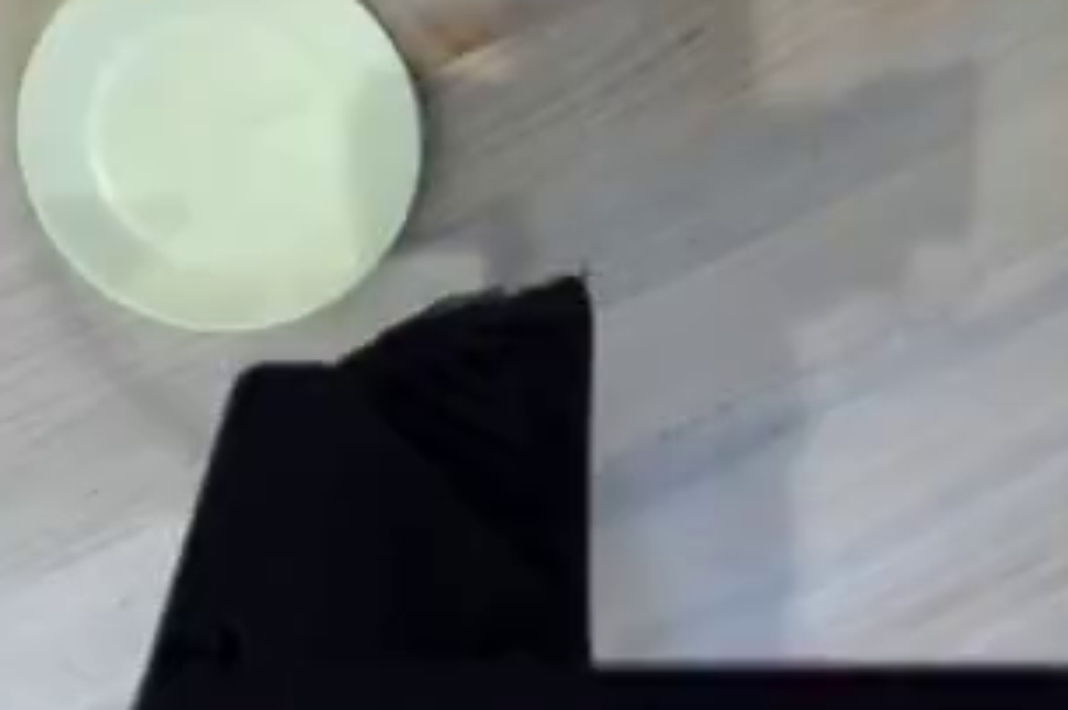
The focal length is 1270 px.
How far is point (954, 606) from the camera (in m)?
0.44
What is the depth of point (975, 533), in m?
0.43
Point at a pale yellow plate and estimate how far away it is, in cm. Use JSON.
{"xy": [222, 141], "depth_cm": 37.7}
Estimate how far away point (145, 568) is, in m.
0.41
